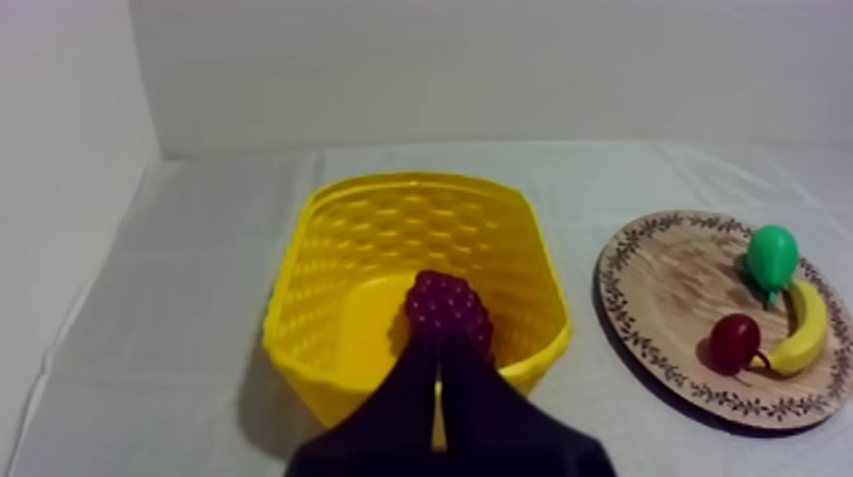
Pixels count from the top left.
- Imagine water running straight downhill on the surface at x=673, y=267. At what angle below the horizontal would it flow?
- 2°
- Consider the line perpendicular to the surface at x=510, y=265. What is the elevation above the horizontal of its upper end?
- 15°
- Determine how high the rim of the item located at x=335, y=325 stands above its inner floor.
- 11.0 centimeters
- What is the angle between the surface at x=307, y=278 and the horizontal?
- 77°
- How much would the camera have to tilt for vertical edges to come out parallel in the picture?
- 38°
